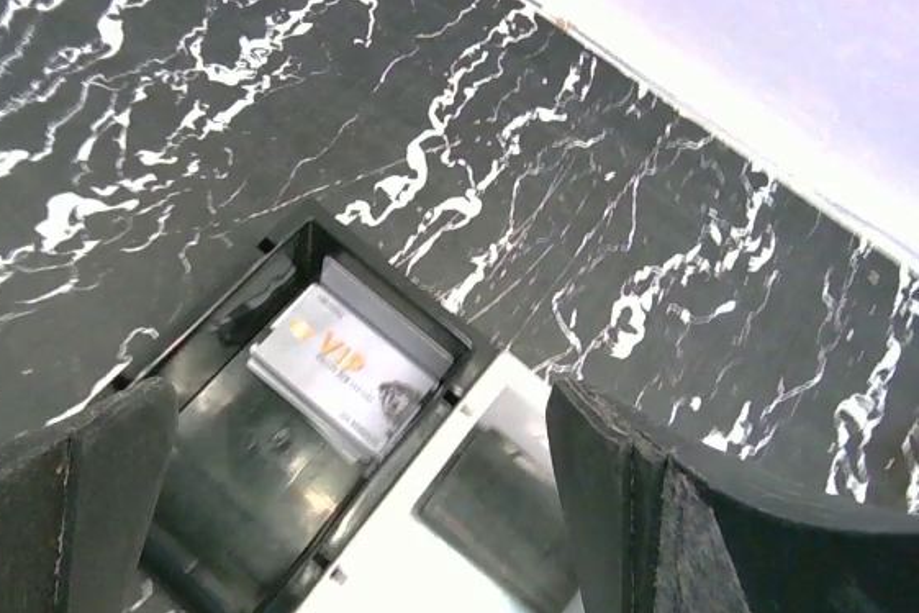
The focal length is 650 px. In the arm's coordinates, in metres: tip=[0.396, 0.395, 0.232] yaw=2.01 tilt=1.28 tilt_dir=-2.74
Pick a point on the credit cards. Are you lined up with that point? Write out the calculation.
Credit cards: pixel (338, 369)
Spot straight below the gripper: (321, 501)
Error right in the image ≈ 0.006 m
Error up in the image ≈ 0.067 m
Image right, in the arm's axes = (cos(yaw), sin(yaw)) = (cos(2.01), sin(2.01)) = (-0.425, 0.905)
Image up, in the arm's axes = (-sin(yaw), cos(yaw)) = (-0.905, -0.425)
Move = error right × image right + error up × image up = 0.006 × (-0.425, 0.905) + 0.067 × (-0.905, -0.425) = (-0.063, -0.023) m
New position = tip + move = (0.396, 0.395) + (-0.063, -0.023) = (0.333, 0.372) m
Distance to move = √((-0.063)² + (-0.023)²) = 0.067 m
Lined up (within 0.02 m)? 0.067 ≥ 0.02, so no
